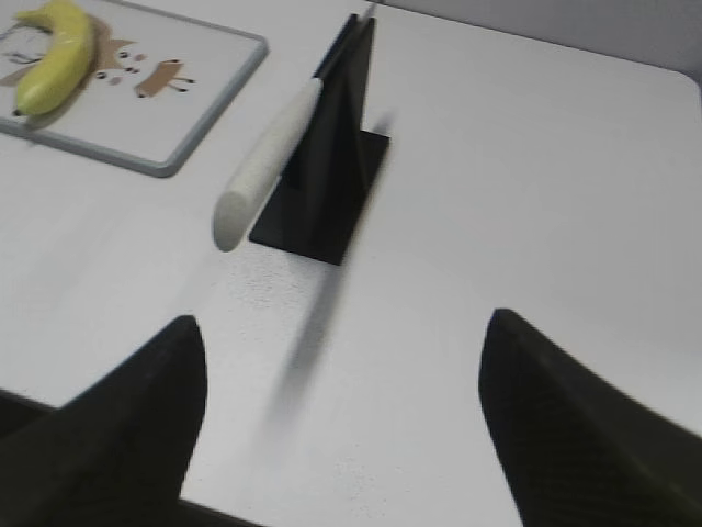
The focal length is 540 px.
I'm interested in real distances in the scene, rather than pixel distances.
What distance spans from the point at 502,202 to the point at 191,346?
15.83 inches

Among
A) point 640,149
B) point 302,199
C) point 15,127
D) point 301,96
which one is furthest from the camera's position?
point 640,149

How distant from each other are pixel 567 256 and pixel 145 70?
437mm

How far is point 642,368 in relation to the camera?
0.382 m

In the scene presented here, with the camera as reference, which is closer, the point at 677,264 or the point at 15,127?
the point at 677,264

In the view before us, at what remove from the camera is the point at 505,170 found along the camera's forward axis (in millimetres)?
495

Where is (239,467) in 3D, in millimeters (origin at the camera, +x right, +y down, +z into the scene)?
(-69, 135, 327)

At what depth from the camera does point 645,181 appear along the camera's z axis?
0.495 meters

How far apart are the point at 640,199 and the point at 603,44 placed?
237mm

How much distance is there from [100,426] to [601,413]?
0.234 ft

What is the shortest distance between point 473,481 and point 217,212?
22.1 cm

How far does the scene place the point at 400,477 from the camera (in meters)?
0.329

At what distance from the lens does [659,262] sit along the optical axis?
43.9cm

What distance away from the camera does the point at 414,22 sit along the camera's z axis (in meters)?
0.634

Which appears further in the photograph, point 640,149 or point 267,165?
point 640,149

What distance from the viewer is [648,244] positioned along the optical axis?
0.451 metres

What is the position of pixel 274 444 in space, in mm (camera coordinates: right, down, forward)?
(-49, 125, 336)

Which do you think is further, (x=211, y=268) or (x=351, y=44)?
(x=211, y=268)

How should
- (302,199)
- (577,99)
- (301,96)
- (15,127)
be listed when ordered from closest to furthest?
(301,96), (302,199), (15,127), (577,99)

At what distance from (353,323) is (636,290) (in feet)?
0.732

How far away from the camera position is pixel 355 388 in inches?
14.20

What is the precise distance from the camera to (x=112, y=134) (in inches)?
19.20

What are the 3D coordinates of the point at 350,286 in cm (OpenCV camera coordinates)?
(-0.2, 3.2, 40.9)
